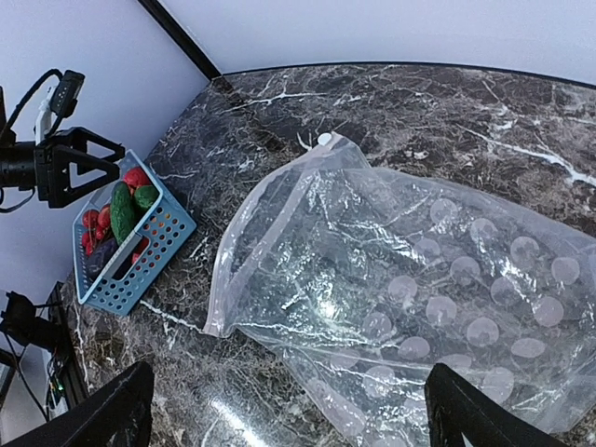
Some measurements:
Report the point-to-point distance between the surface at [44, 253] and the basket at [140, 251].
48.3 cm

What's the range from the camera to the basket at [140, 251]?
41.8 cm

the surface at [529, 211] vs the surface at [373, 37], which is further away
the surface at [373, 37]

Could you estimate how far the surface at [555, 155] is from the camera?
23.7 cm

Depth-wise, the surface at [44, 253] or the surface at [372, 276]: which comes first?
the surface at [372, 276]

